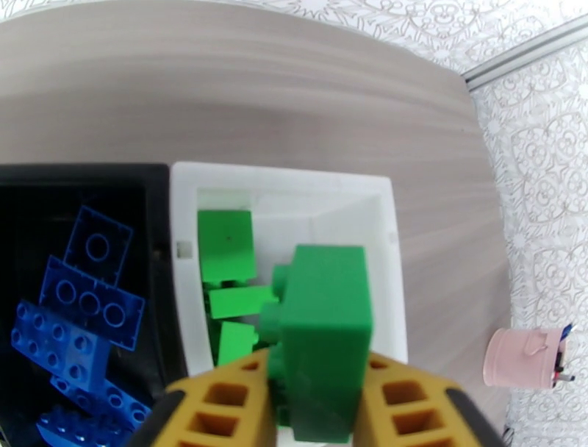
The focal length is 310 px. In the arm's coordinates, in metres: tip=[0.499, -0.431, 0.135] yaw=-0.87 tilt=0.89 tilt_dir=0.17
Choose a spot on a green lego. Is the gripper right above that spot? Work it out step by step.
Green lego: at (327, 337)
Going straight down, the gripper lands at: (233, 334)
Error right in the image ≈ -0.020 m (as if seen from straight overhead; perspective puts the point's pixel right of the landing spot)
Error up in the image ≈ 0.015 m
Image right, in the arm's axes = (cos(yaw), sin(yaw)) = (cos(-0.87), sin(-0.87)) = (0.645, -0.764)
Image up, in the arm's axes = (-sin(yaw), cos(yaw)) = (0.764, 0.645)
Move = error right · image right + error up · image up = -0.020 · (0.645, -0.764) + 0.015 · (0.764, 0.645) = (-0.001, 0.025) m
Goal = tip + move = (0.499, -0.431) + (-0.001, 0.025) = (0.498, -0.406) m
Length of the move = √((-0.001)² + 0.025²) = 0.025 m
Lined up (within 0.02 m)? 0.025 ≥ 0.02, so no
